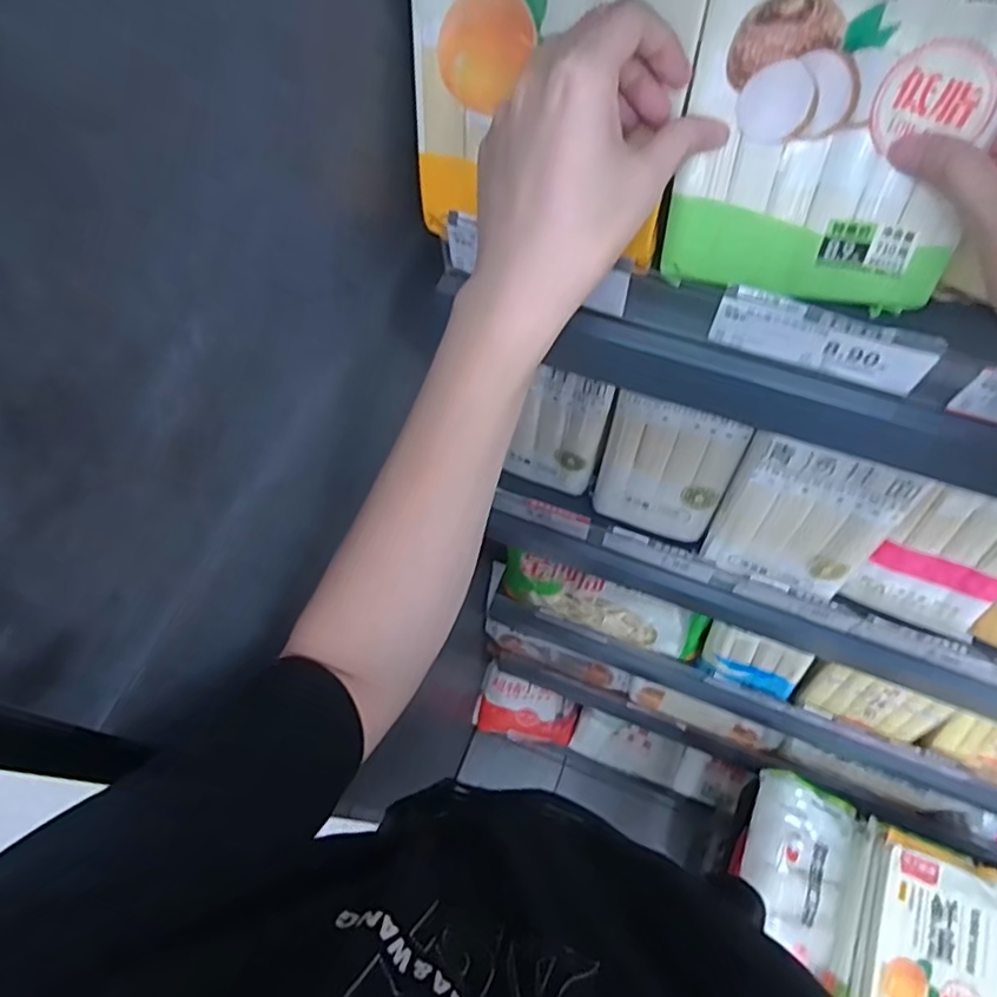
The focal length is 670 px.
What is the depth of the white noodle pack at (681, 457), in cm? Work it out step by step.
Opposite edges: (604, 451), (727, 487)
True size: about 10.9 cm
Size in the image = sqrt((727 - 604)^2 + (487 - 451)^2) = 128 px
Distance = focal length * true size / size in the image = 670 * 10.9 / 128 = 57.1 cm
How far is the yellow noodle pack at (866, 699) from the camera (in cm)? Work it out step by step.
Opposite edges: (809, 680), (938, 727)
True size: about 16.0 cm
Size in the image = sqrt((938 - 809)^2 + (727 - 680)^2) = 137 px
Distance = focal length * true size / size in the image = 670 * 16.0 / 137 = 78.2 cm
